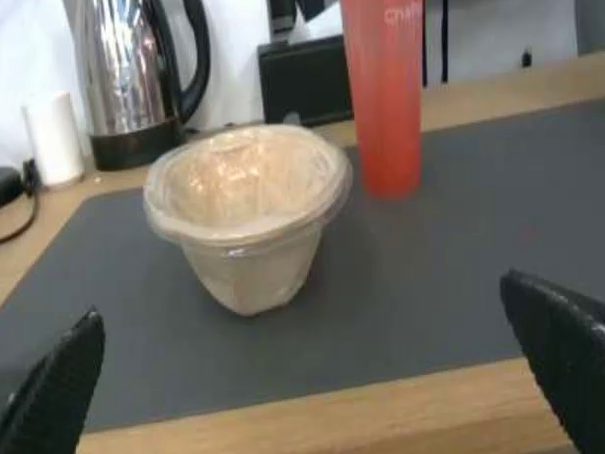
**What is the distance between pixel [551, 330] and the red cup at [383, 60], measured point to point?**
Straight line: 36.3 centimetres.

**Depth to pixel [561, 160], please.**
It's roughly 50.8 centimetres from the lens.

**What is the depth value of the red cup at [383, 60]?**
Looks like 44.7 centimetres.

**Report the depth value at pixel [226, 62].**
It's about 85.1 centimetres away.

**Of the two, pixel [230, 438] and pixel [46, 225], which is closest to the camera?**
Pixel [230, 438].

**Tell me how far into the scene pixel [551, 330] sits, measured from the camera.**
The depth is 10.7 centimetres.

